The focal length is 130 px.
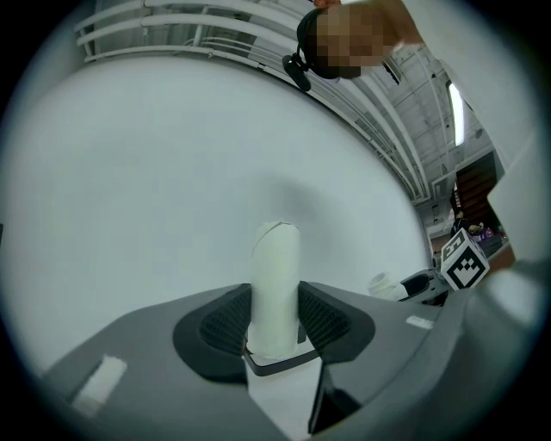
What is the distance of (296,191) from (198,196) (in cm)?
27.7

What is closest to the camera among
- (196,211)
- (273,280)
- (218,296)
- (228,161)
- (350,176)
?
(218,296)

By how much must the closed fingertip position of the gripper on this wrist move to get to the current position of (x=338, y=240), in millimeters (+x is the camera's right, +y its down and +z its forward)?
(203, 22, 307)

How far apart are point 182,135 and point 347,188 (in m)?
0.68

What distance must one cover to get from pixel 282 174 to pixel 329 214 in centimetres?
21.2

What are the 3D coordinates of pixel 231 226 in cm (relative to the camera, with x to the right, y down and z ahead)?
(-9.9, 1.6, 27.0)

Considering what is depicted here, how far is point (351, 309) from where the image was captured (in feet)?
0.20

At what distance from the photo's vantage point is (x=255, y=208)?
1.022 ft

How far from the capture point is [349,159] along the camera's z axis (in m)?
0.73

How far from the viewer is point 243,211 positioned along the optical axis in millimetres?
294

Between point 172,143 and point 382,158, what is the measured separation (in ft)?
6.99

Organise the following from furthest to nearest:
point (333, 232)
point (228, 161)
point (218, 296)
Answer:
1. point (333, 232)
2. point (228, 161)
3. point (218, 296)

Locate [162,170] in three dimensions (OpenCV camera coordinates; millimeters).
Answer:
(-265, -110, 231)

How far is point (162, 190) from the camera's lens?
0.22 metres

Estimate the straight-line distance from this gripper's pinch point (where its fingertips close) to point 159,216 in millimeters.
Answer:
264

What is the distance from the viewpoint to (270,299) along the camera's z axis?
0.339 feet

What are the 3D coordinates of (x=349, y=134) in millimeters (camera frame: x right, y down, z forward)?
(669, -783, 996)

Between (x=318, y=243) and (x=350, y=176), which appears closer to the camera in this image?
(x=318, y=243)

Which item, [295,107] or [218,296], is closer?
[218,296]

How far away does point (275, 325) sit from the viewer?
0.10 metres

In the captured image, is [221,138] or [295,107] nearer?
[221,138]

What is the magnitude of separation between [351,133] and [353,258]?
4.289 ft

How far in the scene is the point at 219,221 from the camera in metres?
0.26

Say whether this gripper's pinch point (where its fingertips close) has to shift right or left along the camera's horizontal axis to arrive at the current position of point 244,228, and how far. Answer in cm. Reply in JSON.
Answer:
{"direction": "left", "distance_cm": 8.1}

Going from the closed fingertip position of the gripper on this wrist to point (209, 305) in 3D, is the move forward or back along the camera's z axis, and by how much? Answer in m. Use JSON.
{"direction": "back", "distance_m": 0.044}

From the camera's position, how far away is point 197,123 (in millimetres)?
319

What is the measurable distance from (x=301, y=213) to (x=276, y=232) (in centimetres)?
27.0
